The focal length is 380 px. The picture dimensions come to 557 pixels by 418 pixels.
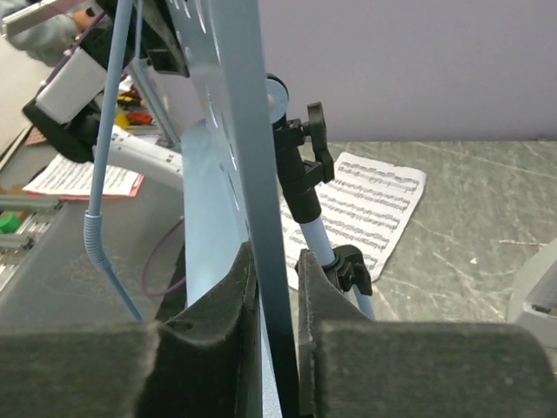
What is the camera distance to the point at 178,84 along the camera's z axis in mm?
937

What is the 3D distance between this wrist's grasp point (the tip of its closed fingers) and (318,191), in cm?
68.2

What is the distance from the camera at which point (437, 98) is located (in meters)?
0.80

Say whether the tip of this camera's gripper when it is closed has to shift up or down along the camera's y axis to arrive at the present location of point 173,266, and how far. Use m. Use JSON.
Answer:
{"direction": "down", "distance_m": 0.096}

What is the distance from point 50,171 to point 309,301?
114.9cm

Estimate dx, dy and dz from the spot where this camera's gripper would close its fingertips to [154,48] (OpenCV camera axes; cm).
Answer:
(-13.4, -18.6, 25.3)

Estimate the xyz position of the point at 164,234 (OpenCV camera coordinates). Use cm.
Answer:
(-24.6, 5.5, 83.5)

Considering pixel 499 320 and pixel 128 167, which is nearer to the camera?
pixel 499 320

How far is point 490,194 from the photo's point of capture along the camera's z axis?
723 millimetres

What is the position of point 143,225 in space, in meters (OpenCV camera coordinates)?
(-0.302, 0.036, 0.868)

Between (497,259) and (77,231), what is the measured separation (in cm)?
89.4

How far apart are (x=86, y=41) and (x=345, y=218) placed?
52.2 cm

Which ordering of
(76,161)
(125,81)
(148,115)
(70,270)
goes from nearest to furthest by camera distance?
(76,161) < (70,270) < (148,115) < (125,81)

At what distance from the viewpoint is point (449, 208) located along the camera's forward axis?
724 millimetres

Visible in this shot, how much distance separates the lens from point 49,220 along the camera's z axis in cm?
95.1

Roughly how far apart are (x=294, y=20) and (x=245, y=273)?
744 millimetres

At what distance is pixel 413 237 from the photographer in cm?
69.8

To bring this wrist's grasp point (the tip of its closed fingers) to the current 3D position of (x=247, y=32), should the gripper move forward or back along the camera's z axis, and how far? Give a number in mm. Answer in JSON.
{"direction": "back", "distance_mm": 86}

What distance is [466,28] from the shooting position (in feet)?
2.22

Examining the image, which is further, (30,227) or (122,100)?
(122,100)

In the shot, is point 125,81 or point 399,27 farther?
point 125,81

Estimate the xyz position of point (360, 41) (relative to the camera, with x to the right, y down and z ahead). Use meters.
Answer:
(0.166, -0.336, 0.745)

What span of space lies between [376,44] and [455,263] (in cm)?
45.1

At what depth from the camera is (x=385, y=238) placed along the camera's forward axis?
711 millimetres

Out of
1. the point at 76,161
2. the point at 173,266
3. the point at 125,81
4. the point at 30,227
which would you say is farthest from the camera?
the point at 125,81

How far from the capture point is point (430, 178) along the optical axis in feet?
2.57

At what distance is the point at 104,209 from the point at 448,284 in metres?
0.78
